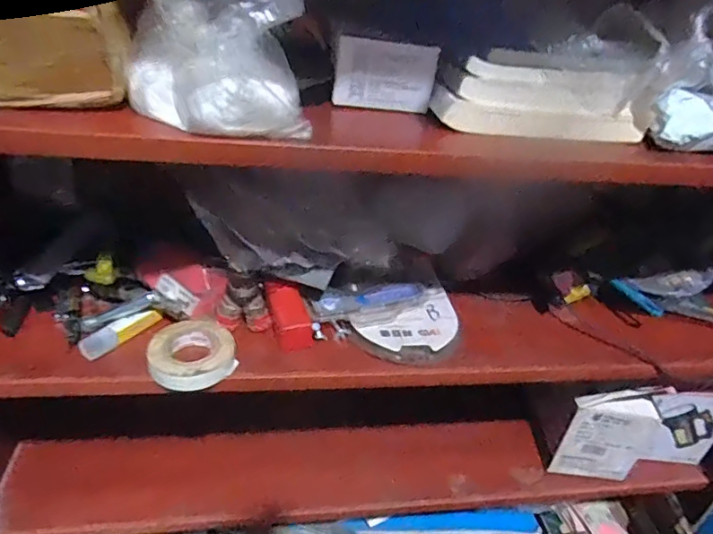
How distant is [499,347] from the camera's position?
0.58 meters

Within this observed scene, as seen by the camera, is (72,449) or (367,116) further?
(72,449)

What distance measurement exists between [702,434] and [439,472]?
39.1cm

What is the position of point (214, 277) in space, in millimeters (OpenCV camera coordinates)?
(-151, 11, 544)

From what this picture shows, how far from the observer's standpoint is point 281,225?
0.53 m

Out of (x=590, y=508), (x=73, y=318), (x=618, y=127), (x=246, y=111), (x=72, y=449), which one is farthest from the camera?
(x=590, y=508)

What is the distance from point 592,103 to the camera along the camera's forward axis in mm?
457

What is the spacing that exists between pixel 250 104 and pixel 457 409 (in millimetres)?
649

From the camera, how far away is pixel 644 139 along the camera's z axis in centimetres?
47.6

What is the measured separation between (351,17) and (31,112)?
292mm

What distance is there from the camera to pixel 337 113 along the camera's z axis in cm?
47.2

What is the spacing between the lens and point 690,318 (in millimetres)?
662

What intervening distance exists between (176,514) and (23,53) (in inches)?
22.06

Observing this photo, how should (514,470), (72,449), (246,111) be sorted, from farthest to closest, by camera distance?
(514,470) → (72,449) → (246,111)

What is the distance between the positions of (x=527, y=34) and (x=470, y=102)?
0.08 metres

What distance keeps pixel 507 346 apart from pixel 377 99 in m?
0.31

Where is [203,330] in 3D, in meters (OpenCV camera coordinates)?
(-0.158, 0.065, 0.528)

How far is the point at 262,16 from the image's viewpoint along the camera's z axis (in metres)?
0.32

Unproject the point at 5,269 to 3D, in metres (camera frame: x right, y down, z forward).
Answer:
(-0.388, 0.002, 0.566)

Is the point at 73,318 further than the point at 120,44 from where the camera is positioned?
Yes

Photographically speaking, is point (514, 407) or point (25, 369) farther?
point (514, 407)

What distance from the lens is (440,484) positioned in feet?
2.32

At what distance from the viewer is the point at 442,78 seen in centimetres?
46.8
